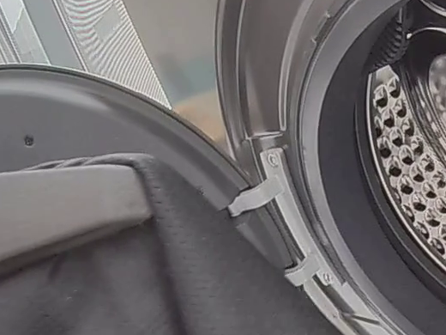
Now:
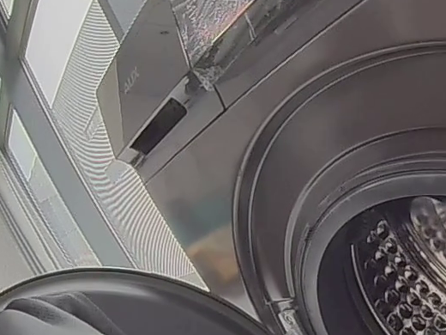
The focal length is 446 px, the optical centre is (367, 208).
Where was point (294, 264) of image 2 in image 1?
[294, 78]
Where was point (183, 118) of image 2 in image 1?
out of view
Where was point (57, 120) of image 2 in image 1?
out of view
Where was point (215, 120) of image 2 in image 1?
out of view
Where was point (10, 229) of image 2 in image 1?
out of view
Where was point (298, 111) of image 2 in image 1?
out of view
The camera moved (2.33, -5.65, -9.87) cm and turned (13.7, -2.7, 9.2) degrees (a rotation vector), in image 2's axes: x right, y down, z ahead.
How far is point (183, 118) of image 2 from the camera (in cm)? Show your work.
Same point in image 1: out of view, so can't triangulate
Estimated depth: about 36.1 cm
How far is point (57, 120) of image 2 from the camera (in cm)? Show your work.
Same point in image 1: out of view, so can't triangulate
Estimated depth: about 223.5 cm
